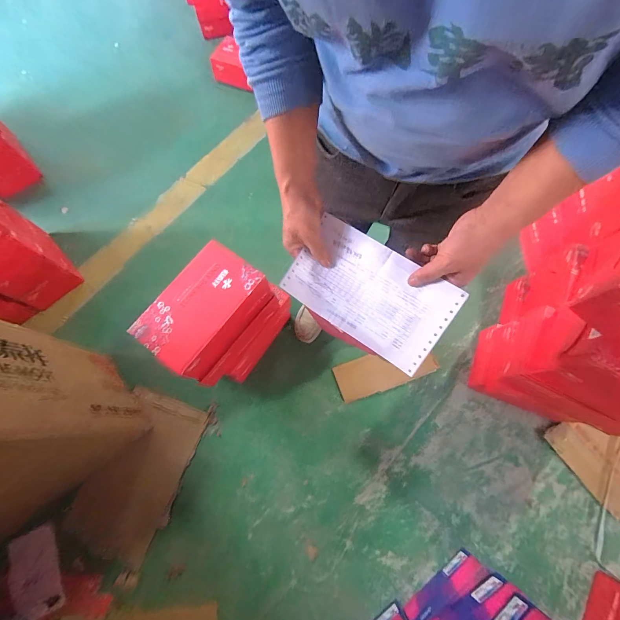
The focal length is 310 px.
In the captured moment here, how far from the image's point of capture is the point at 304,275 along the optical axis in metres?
0.483

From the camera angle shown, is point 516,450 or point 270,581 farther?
point 516,450

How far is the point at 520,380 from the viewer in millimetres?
866

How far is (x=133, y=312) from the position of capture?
1326mm

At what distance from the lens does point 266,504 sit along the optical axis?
106.5cm

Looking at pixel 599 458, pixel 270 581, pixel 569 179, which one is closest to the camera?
pixel 569 179

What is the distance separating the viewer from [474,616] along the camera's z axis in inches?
31.05

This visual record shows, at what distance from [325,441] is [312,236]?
2.961 ft

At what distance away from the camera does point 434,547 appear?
40.62 inches

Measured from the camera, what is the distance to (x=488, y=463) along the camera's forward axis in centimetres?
111.6

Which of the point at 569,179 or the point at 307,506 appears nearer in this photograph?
the point at 569,179

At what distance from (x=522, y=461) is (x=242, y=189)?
5.258ft

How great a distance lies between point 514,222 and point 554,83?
0.467 ft

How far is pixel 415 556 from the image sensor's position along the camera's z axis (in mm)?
1027

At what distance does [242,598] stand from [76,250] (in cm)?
162.3

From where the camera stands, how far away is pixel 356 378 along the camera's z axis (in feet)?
3.892

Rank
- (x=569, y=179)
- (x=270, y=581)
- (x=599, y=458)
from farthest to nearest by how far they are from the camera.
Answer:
(x=599, y=458) → (x=270, y=581) → (x=569, y=179)

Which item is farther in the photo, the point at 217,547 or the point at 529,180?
the point at 217,547

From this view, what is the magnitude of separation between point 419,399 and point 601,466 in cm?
65.3

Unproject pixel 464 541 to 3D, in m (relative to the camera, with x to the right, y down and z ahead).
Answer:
(0.509, 0.764, 1.033)

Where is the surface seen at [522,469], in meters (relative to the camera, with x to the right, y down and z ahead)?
(0.754, 0.566, 1.112)

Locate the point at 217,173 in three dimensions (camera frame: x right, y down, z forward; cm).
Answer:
(-44.6, -66.3, 151.7)

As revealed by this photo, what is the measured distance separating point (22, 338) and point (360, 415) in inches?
41.97
